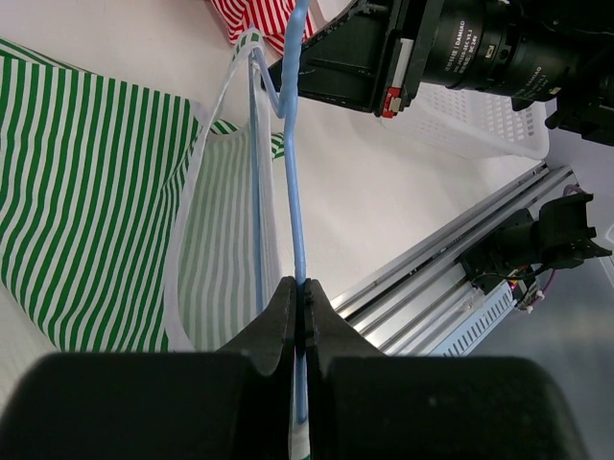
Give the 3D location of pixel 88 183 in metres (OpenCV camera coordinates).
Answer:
(-0.202, -0.046, 0.340)

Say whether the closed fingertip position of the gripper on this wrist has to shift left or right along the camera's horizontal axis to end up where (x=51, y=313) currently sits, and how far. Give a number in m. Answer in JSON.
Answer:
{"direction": "left", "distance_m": 0.212}

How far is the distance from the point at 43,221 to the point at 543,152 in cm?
60.8

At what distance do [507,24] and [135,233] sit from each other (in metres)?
0.335

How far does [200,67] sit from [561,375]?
27.45 inches

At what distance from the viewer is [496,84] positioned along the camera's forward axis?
25.0 centimetres

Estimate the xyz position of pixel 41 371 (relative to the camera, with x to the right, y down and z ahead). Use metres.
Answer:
(-0.023, 0.012, 0.032)

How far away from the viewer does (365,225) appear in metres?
0.480

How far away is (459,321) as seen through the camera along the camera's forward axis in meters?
0.517

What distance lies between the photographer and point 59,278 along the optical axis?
0.316m

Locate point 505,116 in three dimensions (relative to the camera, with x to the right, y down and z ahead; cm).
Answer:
(31.4, -18.7, 59.2)

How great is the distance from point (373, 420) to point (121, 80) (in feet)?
1.417

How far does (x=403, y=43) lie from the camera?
0.225m

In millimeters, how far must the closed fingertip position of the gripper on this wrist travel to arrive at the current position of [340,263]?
305

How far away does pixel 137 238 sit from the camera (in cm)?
34.8

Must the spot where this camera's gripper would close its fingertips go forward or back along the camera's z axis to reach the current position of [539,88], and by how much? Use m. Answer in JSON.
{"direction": "forward", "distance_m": 0.101}

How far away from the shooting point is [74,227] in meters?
0.328

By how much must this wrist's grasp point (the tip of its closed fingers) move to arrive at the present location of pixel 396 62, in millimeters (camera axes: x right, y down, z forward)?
(57, -126, 82)

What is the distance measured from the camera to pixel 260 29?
432 millimetres

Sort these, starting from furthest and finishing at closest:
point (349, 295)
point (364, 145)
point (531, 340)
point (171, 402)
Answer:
point (531, 340) > point (364, 145) > point (349, 295) > point (171, 402)

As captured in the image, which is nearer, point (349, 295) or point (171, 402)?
point (171, 402)

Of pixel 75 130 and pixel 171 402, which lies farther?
pixel 75 130

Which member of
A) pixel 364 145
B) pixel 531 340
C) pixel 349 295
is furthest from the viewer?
pixel 531 340

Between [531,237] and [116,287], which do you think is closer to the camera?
[116,287]

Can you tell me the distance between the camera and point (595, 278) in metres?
0.706

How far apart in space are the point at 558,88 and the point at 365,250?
0.270 m

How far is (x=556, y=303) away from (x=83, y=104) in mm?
739
